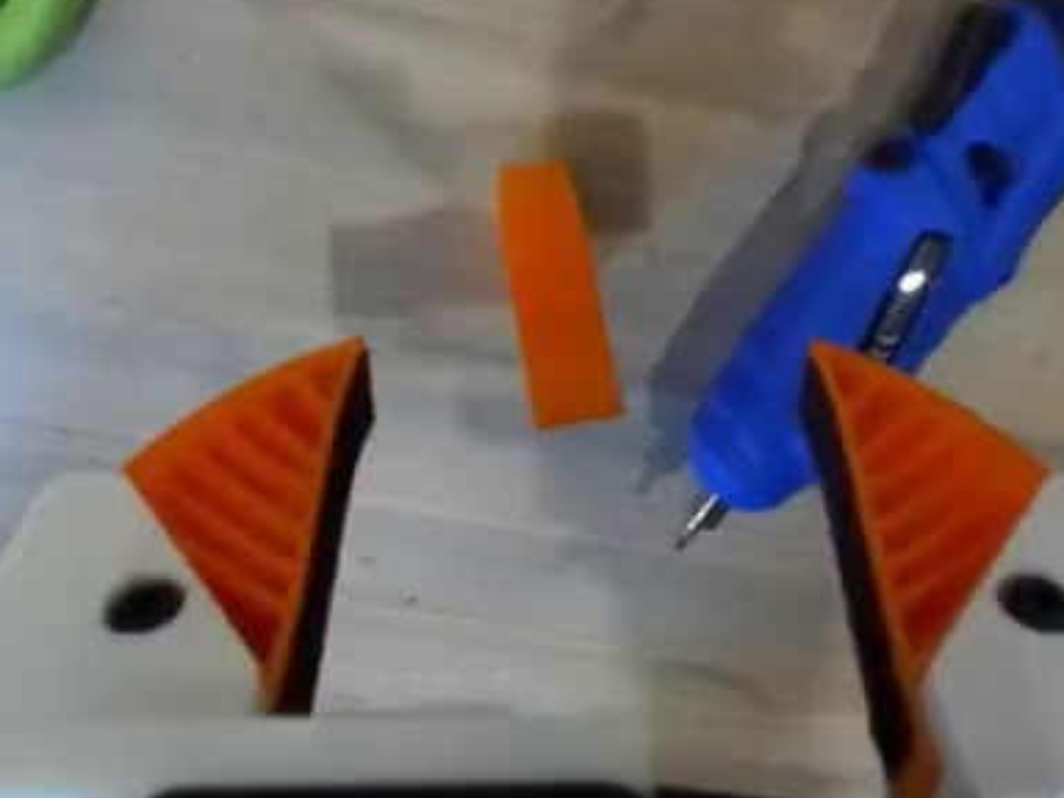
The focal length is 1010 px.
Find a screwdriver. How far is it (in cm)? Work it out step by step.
Position in the image: (1057, 51)
Edge pixels: (868, 155), (1019, 257)
Apparent span = sqrt((1019 - 868)^2 + (257 - 155)^2) = 182 px
Physical span: about 5.0 cm
Depth = focal length * physical span / apparent span = 1010 * 5.0 / 182 = 27.7 cm
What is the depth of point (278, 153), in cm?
28.5
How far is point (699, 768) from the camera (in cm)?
38.0
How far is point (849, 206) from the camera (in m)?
0.278
